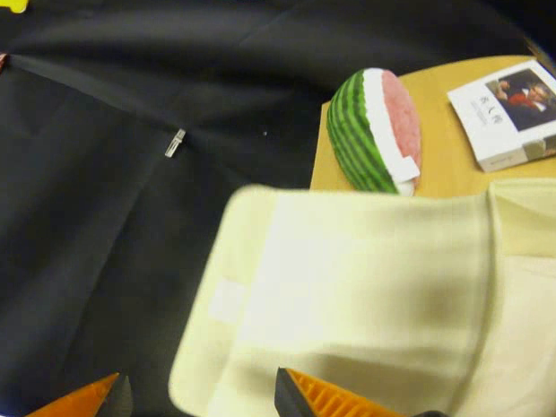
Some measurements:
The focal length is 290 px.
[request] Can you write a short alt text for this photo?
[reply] A pale yellow item lies in front of a plush watermelon slice and a white book on a tan surface, with dark cloth beside them.
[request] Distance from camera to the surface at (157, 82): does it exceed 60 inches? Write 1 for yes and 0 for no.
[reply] 0
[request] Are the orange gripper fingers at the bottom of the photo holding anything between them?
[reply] No, the gap between the orange fingers looks empty.
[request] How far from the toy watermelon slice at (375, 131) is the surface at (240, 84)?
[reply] 20.3 inches
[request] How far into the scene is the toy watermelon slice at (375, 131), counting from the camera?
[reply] 16.0 inches
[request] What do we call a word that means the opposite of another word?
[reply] A word that means the opposite of another is called an antonym.
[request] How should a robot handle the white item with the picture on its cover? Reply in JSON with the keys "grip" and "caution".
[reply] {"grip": "hold it firmly by opposite edges", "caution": "avoid bending or scratching the cover"}
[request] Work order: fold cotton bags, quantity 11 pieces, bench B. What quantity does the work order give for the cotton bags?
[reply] 11 pieces
